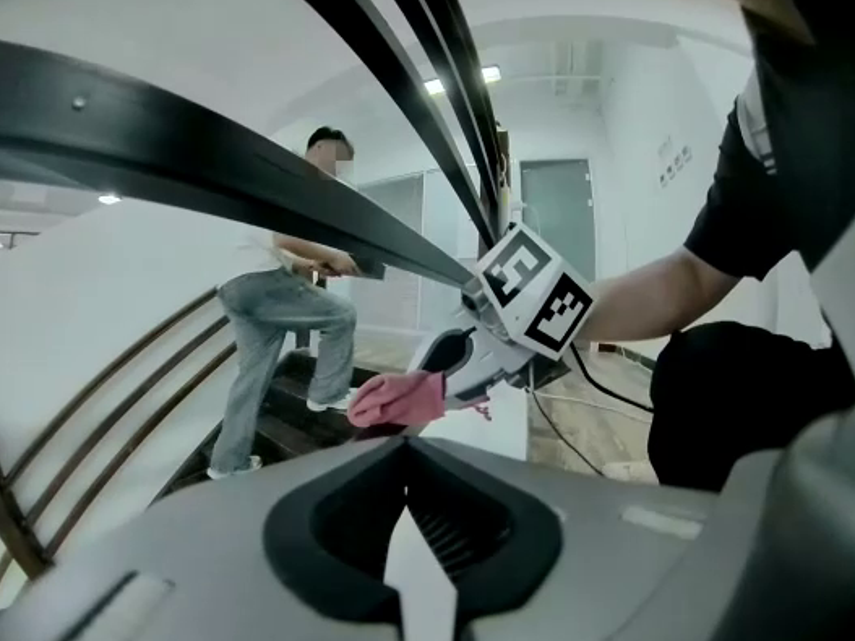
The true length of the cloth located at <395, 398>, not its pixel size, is 8.4cm.
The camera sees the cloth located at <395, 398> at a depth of 20.7cm.
